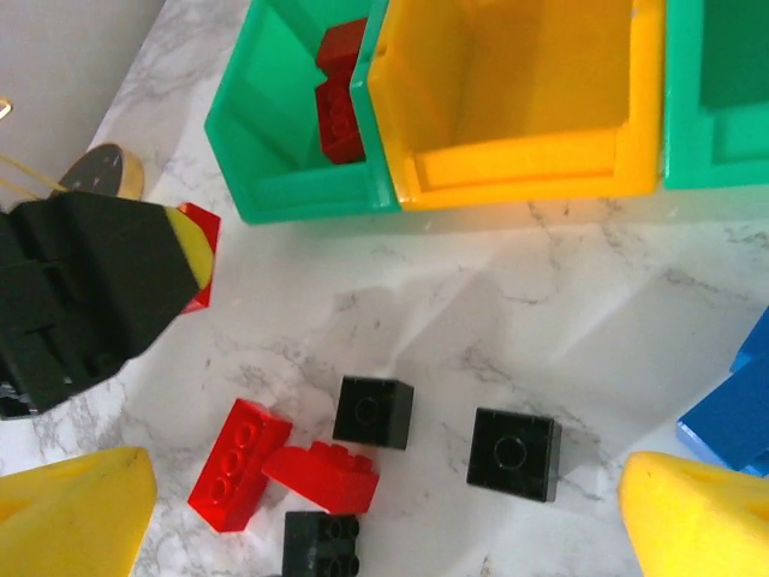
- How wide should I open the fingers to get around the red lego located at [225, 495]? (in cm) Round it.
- ~4 cm
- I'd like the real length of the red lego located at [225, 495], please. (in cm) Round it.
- ~7 cm
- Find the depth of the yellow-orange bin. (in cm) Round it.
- ~27 cm
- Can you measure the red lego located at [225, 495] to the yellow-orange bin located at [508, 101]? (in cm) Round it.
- ~27 cm
